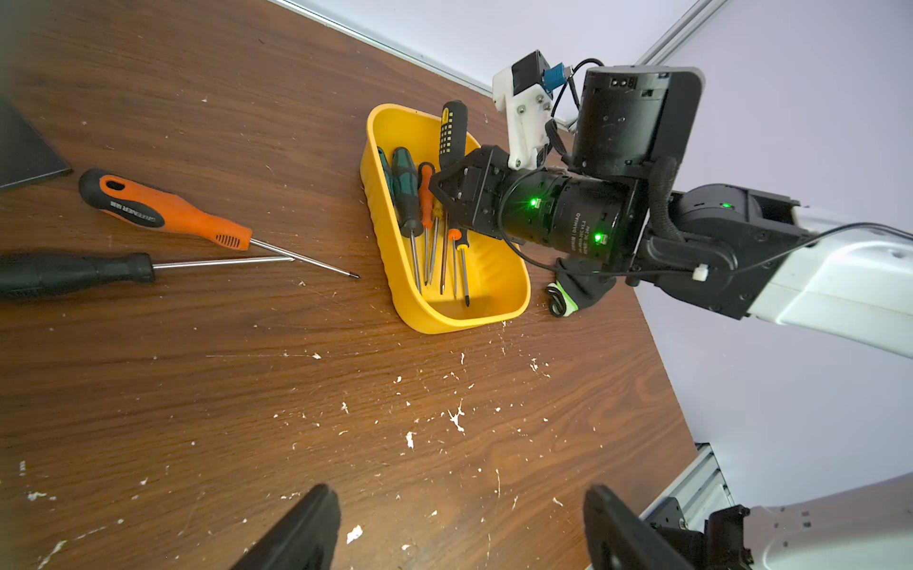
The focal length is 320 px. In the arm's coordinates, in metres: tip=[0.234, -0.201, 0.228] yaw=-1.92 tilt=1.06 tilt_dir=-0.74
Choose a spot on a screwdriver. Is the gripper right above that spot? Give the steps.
Screwdriver: pixel (134, 203)
Spot straight below the gripper: (307, 485)
Gap right in the picture ~ -0.155 m
Gap up in the picture ~ 0.169 m
Picture right, in the arm's axes = (cos(yaw), sin(yaw)) = (cos(-1.92), sin(-1.92)) = (-0.342, -0.940)
Picture up, in the arm's axes = (-sin(yaw), cos(yaw)) = (0.940, -0.342)
Move = gap right * picture right + gap up * picture up = -0.155 * (-0.342, -0.940) + 0.169 * (0.940, -0.342) = (0.212, 0.088) m
Target = tip + move = (0.234, -0.201) + (0.212, 0.088) = (0.446, -0.113) m
Length of the move = sqrt(0.212**2 + 0.088**2) = 0.230 m
Lined up (within 0.02 m)? 0.230 >= 0.02, so no
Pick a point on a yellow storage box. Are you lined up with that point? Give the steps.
Yellow storage box: pixel (435, 313)
Spot straight below the gripper: (307, 485)
Gap right in the picture ~ 0.072 m
Gap up in the picture ~ 0.130 m
Picture right, in the arm's axes = (cos(yaw), sin(yaw)) = (cos(-1.92), sin(-1.92)) = (-0.342, -0.940)
Picture up, in the arm's axes = (-sin(yaw), cos(yaw)) = (0.940, -0.342)
Move = gap right * picture right + gap up * picture up = 0.072 * (-0.342, -0.940) + 0.130 * (0.940, -0.342) = (0.098, -0.112) m
Target = tip + move = (0.234, -0.201) + (0.098, -0.112) = (0.332, -0.313) m
Length of the move = sqrt(0.098**2 + (-0.112)**2) = 0.149 m
Lined up (within 0.02 m)? 0.149 >= 0.02, so no
